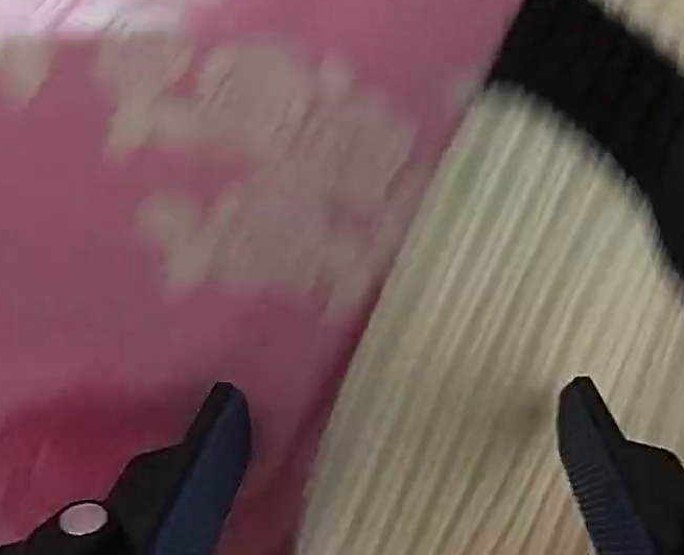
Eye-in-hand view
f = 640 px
**Depth reading at the point at (430, 208)?**
5.4 in

**camera to the folded knit sweater at pixel (570, 339) distance pls**
5.4 in

**Between the point at (222, 483) and the point at (586, 228), which is at greater depth?**
the point at (586, 228)

**Tell me the distance from the camera to the point at (310, 370).**
5.1 in

**i need the depth for the point at (181, 59)**
5.2 in

**What's the depth of the point at (219, 342) in this frame?**
4.9 in

**Quick one: depth of the point at (30, 255)?**
4.7 in

